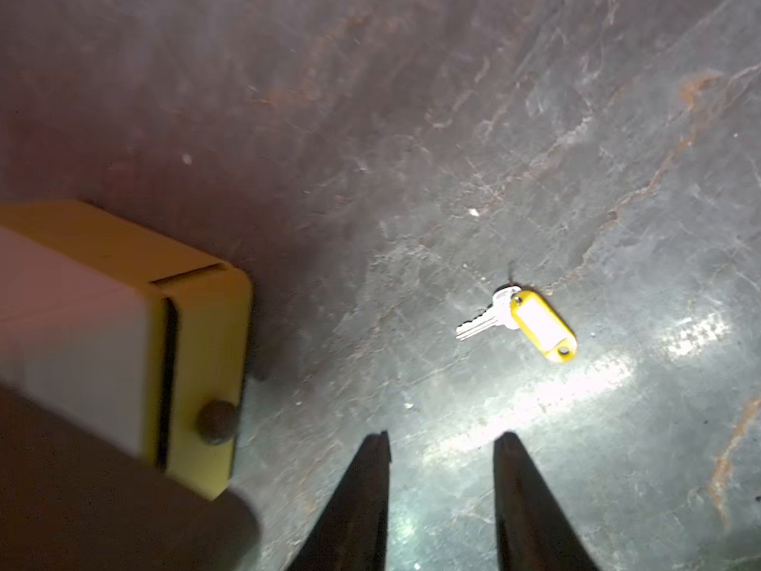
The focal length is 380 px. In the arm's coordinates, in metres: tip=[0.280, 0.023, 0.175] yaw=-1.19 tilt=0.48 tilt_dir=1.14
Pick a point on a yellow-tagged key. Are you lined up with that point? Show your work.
Yellow-tagged key: pixel (538, 321)
Where the gripper would land: (520, 299)
Error right in the picture ~ 0.011 m
Error up in the picture ~ -0.013 m
Picture right, in the arm's axes = (cos(yaw), sin(yaw)) = (cos(-1.19), sin(-1.19)) = (0.372, -0.928)
Picture up, in the arm's axes = (-sin(yaw), cos(yaw)) = (0.928, 0.372)
Move = error right * picture right + error up * picture up = 0.011 * (0.372, -0.928) + (-0.013) * (0.928, 0.372) = (-0.008, -0.015) m
Target = tip + move = (0.280, 0.023) + (-0.008, -0.015) = (0.272, 0.008) m
Length of the move = sqrt((-0.008)**2 + (-0.015)**2) = 0.017 m
Lined up (within 0.02 m)? 0.017 < 0.02, so yes
